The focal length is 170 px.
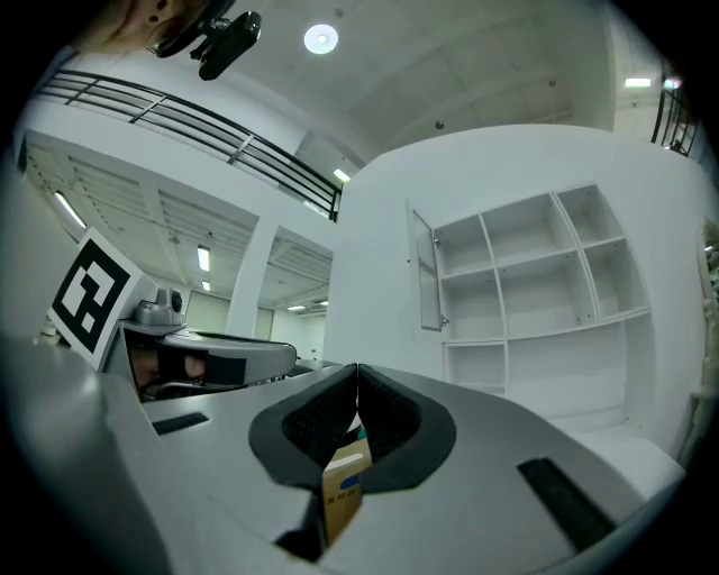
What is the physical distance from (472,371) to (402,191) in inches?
61.69

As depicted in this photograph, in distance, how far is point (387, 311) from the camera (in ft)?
4.16

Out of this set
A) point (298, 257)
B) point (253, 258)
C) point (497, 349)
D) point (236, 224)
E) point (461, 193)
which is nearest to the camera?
point (497, 349)

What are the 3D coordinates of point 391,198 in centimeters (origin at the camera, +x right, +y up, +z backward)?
(32.0, 87.4, -159.4)

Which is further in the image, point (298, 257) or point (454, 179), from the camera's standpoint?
point (298, 257)

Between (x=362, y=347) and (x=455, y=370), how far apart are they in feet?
2.45

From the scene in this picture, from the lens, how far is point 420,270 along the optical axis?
678mm

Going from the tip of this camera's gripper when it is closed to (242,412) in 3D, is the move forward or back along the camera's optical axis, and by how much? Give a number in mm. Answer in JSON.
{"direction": "back", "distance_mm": 57}

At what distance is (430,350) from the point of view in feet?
3.09

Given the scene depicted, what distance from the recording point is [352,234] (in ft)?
6.26

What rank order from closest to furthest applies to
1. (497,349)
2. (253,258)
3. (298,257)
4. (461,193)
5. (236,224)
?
(497,349) → (461,193) → (253,258) → (236,224) → (298,257)

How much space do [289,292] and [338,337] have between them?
3.48 meters

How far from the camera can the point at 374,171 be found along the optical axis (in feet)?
6.61

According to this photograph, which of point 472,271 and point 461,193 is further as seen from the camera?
point 461,193

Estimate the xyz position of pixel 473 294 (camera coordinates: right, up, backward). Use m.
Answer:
(0.657, -0.059, -0.876)

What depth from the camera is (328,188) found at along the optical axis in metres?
2.52

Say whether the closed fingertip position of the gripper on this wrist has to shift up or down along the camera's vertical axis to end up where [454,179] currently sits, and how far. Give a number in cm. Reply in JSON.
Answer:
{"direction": "up", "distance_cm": 88.5}

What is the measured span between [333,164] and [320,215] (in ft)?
6.53

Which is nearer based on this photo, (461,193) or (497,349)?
(497,349)

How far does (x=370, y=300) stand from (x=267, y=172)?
206.2 cm

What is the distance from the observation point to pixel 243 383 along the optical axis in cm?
10.0

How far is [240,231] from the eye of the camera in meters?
1.99

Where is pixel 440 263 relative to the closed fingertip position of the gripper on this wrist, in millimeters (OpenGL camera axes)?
(451, 169, -768)

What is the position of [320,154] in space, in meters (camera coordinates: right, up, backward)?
(-0.781, 2.612, -2.876)

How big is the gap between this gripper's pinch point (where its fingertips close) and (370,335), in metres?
1.27

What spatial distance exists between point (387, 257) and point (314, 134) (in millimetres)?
2957

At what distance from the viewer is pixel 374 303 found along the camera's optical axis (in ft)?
4.53
